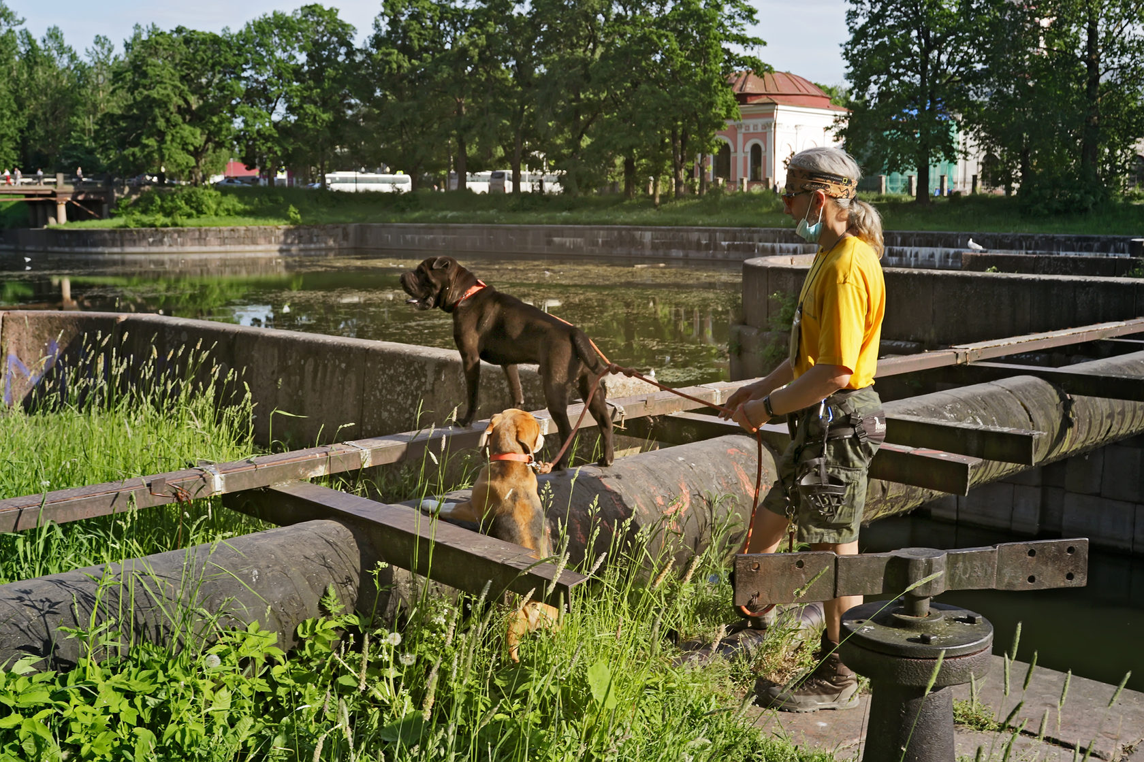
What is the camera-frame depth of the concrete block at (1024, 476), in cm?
895.3
